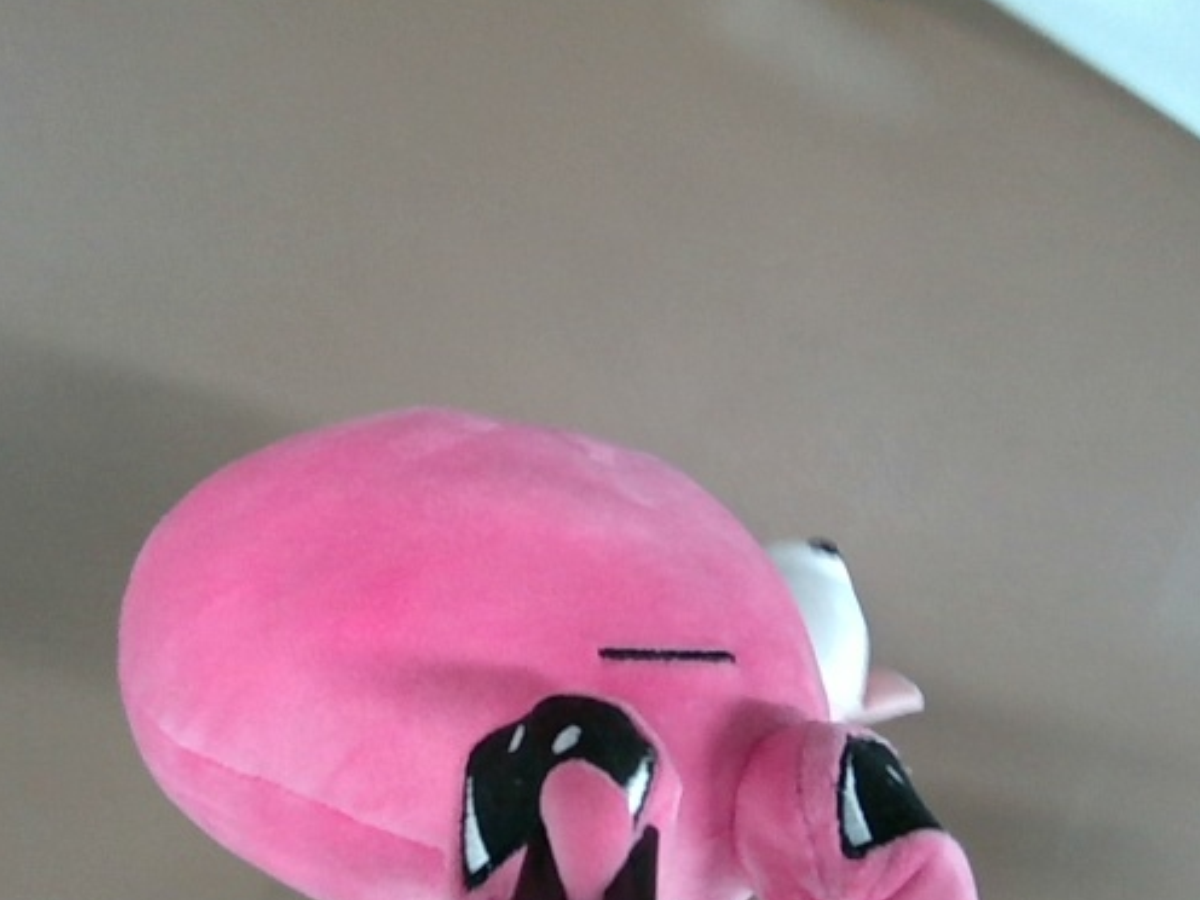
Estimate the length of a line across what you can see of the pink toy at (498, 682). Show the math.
True size ≈ 15.0 cm
Edges: (123, 635), (862, 728)
Apparent size = √((862 - 123)² + (728 - 635)²) = 745 px
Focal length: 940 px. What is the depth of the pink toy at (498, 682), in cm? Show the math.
Distance from the camera = focal length · true size / apparent size = 940 · 15.0 / 745 = 18.9 cm
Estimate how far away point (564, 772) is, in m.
0.15
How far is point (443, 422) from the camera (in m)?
0.22
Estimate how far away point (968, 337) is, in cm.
63.7
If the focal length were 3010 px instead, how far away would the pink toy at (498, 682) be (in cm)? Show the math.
Distance from the camera = focal length · true size / apparent size = 3010 · 15.0 / 745 = 60.6 cm
